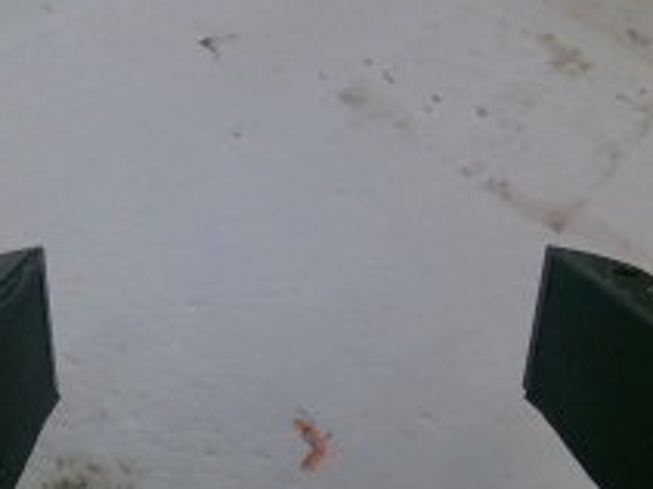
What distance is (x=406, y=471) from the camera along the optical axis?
13.7 centimetres

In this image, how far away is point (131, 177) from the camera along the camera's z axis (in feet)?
0.586

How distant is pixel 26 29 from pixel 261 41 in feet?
0.258

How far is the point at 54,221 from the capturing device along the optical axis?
165 mm

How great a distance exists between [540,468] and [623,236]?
0.076m

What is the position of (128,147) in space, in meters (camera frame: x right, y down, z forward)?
(-0.056, -0.028, 0.186)

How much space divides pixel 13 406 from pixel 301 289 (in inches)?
3.46

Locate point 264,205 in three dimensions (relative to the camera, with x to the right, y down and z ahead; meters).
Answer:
(-0.017, -0.010, 0.179)

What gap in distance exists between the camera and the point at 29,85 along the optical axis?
0.648ft

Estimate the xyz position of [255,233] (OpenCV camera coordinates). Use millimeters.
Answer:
(-19, -3, 172)

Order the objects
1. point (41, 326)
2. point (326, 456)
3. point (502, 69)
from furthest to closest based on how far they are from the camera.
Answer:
1. point (502, 69)
2. point (326, 456)
3. point (41, 326)

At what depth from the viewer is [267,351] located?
5.90 inches

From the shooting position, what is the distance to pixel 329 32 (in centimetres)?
23.3

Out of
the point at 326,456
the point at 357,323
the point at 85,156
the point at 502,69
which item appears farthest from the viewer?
the point at 502,69

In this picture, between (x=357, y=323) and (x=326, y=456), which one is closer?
(x=326, y=456)

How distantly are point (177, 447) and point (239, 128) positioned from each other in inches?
3.93

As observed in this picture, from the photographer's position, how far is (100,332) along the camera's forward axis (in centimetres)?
14.6

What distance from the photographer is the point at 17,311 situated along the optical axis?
0.280 feet

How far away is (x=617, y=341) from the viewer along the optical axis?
0.091 m

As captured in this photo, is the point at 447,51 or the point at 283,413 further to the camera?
the point at 447,51

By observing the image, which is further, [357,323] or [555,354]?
[357,323]

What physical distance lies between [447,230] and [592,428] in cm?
9.2

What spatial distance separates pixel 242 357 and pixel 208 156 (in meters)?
0.066
